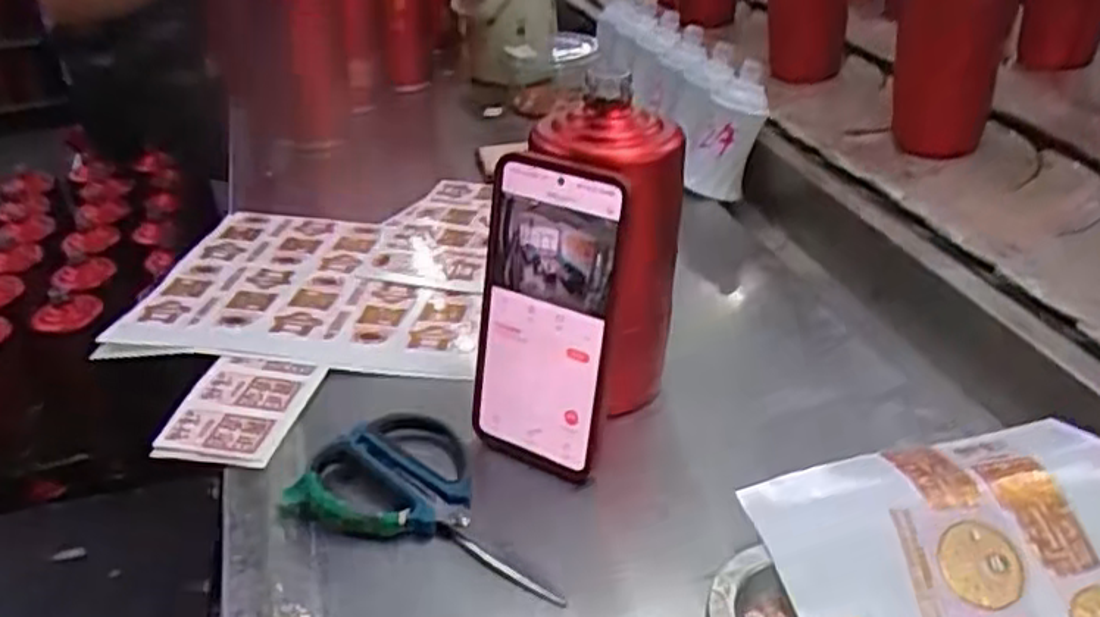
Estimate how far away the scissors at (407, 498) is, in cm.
48.6
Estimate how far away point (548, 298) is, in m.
0.490
